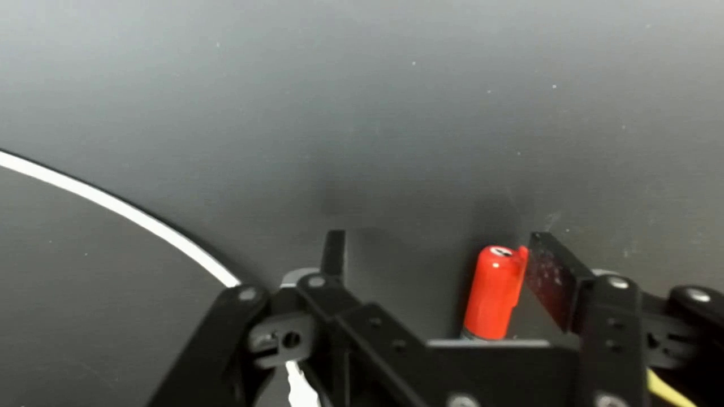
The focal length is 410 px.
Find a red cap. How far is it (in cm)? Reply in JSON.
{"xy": [501, 262], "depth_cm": 16.9}
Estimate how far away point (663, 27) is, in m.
0.153
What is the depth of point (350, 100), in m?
0.159
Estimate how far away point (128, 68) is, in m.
0.154
